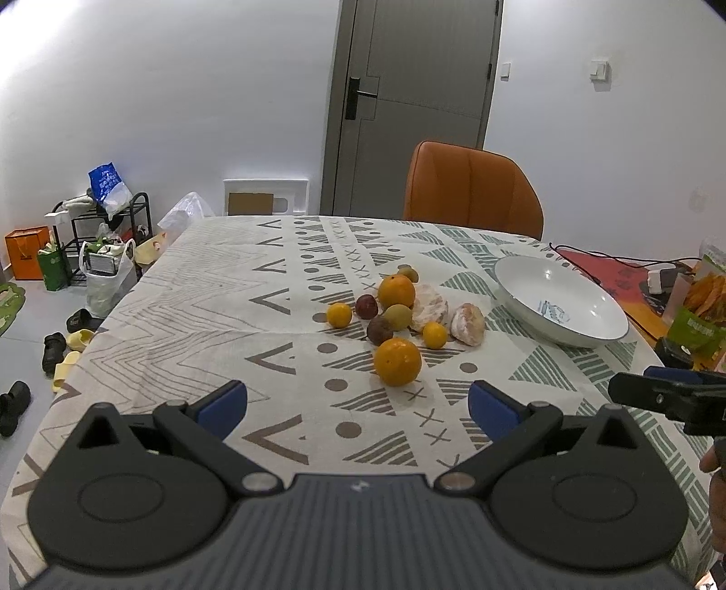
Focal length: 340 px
camera-to-spot at (x=239, y=372) distance:
26.2cm
closer to viewer the spot at (x=626, y=394) vs the spot at (x=247, y=441):
the spot at (x=626, y=394)
distance from camera to the spot at (x=448, y=314):
37.6cm
front-most of the spot at (x=248, y=362), the spot at (x=543, y=77):
the spot at (x=248, y=362)
the spot at (x=533, y=200) z-depth:
90.3cm
